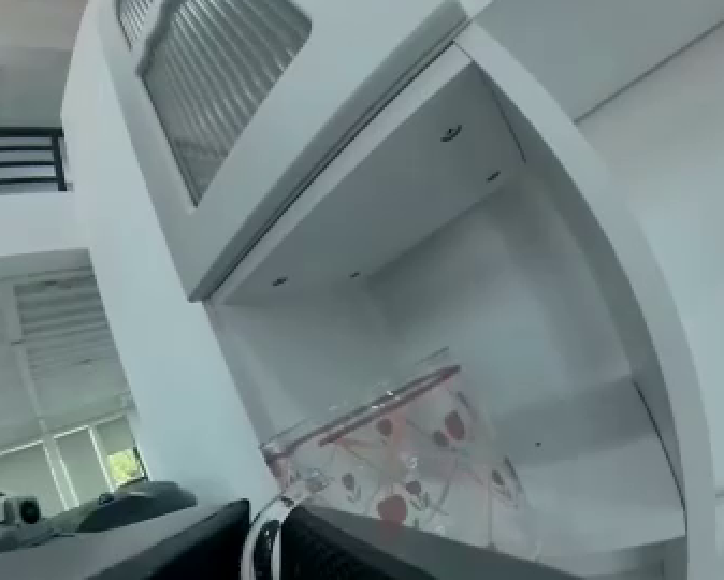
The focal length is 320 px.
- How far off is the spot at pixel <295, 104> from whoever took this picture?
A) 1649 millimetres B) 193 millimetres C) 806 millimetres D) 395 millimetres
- B
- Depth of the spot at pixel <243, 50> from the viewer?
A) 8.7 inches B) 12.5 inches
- A
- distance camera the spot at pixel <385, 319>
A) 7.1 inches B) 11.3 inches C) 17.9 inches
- C
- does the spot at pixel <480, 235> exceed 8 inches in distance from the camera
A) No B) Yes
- B
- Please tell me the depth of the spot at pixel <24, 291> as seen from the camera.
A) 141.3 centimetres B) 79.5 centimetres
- A
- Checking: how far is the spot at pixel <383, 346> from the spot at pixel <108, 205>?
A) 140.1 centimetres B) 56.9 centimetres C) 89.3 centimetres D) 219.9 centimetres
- A
